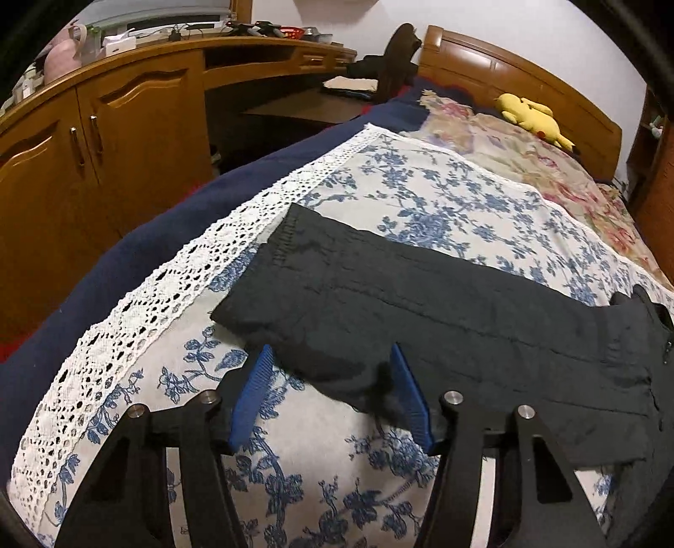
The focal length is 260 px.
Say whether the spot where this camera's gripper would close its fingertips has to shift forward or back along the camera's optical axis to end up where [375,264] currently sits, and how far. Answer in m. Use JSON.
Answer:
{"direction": "forward", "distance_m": 0.045}

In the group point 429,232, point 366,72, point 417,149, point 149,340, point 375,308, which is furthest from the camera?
point 366,72

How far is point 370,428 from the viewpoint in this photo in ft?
0.355

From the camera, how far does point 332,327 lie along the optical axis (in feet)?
0.452

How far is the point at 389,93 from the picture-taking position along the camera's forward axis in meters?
0.717

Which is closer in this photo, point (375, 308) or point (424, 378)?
point (424, 378)

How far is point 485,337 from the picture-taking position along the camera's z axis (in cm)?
14.9

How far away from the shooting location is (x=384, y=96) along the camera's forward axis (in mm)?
716

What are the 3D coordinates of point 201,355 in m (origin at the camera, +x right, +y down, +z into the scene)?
(-0.065, 0.036, 0.117)

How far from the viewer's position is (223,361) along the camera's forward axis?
0.390 feet

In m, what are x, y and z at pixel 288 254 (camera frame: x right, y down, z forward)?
(-0.027, -0.019, 0.170)

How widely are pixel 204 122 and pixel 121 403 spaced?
0.736 metres

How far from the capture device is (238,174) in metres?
0.232

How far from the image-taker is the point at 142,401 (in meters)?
0.094

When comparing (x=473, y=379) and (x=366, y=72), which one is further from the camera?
(x=366, y=72)

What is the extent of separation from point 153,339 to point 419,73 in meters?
1.559

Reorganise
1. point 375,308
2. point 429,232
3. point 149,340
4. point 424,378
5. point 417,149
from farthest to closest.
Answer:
point 417,149
point 429,232
point 375,308
point 149,340
point 424,378

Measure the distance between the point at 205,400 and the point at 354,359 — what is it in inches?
3.04

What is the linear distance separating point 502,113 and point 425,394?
1404mm

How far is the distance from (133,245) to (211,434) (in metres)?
0.160

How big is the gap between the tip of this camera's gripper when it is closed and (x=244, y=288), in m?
0.060

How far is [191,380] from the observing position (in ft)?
0.354

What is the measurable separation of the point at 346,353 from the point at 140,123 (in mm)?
647

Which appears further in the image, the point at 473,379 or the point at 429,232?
the point at 429,232

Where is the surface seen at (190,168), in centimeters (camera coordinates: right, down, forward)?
(-39.0, -32.1, 59.8)

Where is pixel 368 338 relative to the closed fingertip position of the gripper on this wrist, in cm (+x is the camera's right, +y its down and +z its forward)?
(2.1, -0.5, 0.7)

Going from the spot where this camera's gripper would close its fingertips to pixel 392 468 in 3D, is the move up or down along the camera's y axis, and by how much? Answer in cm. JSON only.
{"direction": "down", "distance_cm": 5.0}
